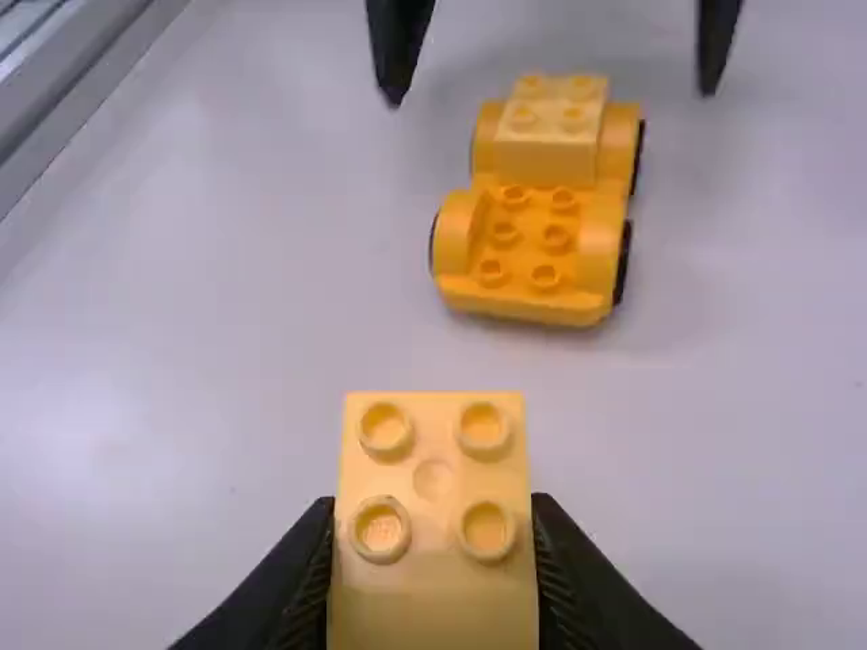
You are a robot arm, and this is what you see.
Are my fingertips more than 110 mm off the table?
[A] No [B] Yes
A
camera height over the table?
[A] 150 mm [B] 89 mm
A
